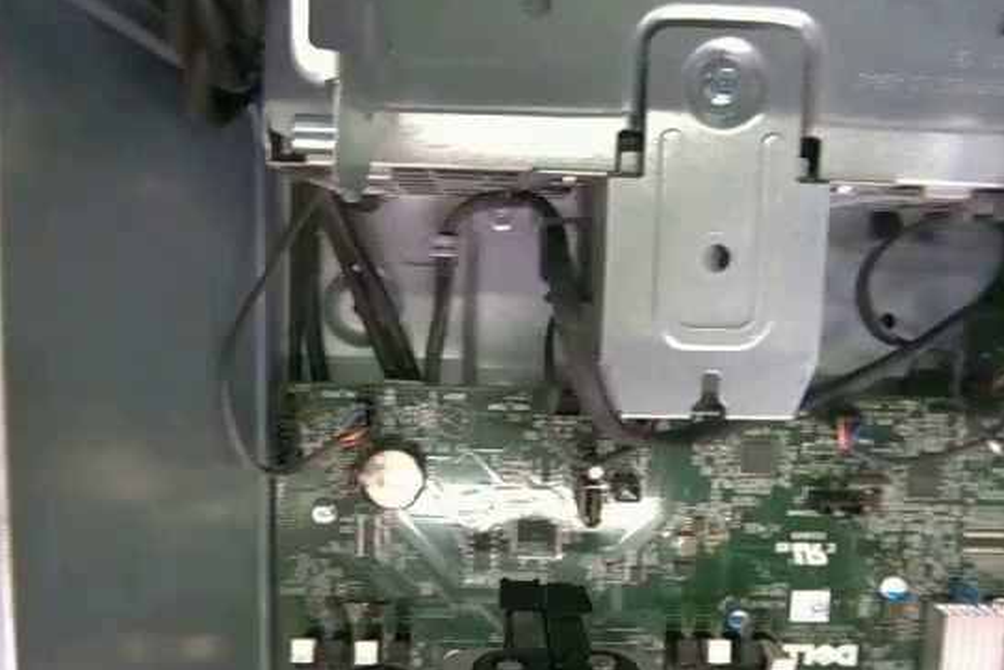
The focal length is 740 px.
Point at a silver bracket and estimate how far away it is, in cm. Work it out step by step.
Position in the image: (719, 232)
Opposite edges: (711, 387), (723, 8)
Size in the image = sqrt((723 - 711)**2 + (387 - 8)**2) = 379 px
Actual size ~ 8.2 cm
Depth = focal length * actual size / size in the image = 740 * 8.2 / 379 = 16.0 cm
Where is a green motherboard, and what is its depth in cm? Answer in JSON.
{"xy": [765, 533], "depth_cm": 25.5}
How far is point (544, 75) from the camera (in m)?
0.16
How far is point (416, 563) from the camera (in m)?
0.25
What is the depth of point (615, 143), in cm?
16.0
